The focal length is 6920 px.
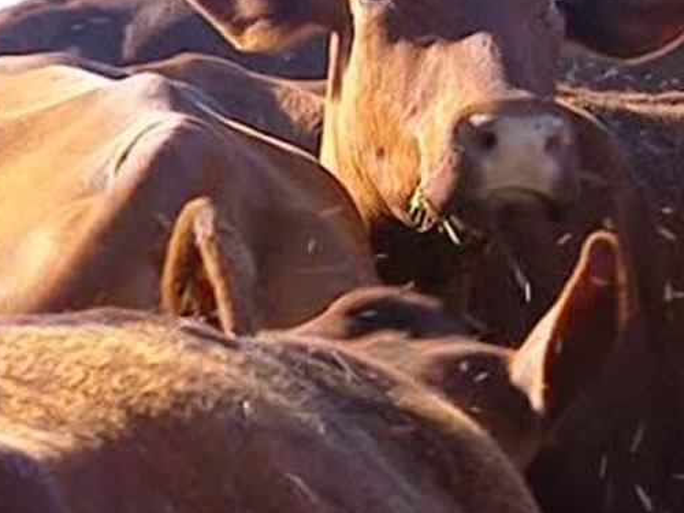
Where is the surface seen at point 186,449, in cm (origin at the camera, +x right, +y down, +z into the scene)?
(-16, 20, 715)

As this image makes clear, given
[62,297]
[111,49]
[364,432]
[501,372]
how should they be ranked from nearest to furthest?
1. [364,432]
2. [501,372]
3. [62,297]
4. [111,49]

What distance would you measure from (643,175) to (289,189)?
1.74 metres

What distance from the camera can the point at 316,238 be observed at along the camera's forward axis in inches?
514

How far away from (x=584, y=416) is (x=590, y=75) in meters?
8.76

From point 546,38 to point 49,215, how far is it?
252 centimetres

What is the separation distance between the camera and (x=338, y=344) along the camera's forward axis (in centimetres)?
942

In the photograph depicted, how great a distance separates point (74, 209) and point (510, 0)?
251cm

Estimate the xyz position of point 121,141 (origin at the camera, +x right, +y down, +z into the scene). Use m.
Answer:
(-0.43, -0.22, 13.39)

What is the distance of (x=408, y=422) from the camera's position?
27.9 ft

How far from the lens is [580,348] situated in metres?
10.2

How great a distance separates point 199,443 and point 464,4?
8012 mm

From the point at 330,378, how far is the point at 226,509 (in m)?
1.35

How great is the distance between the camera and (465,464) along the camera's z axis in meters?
8.59

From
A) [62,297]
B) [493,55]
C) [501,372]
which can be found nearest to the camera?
[501,372]

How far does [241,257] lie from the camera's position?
1123 centimetres

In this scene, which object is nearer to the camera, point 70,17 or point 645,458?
point 645,458

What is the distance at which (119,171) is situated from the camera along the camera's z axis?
510 inches

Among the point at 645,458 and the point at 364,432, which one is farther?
the point at 645,458

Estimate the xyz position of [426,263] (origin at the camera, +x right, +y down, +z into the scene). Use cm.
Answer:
(18, 1, 1509)

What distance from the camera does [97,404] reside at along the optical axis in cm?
714

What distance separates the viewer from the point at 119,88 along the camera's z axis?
1447 centimetres

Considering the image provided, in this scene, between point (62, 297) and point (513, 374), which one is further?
point (62, 297)
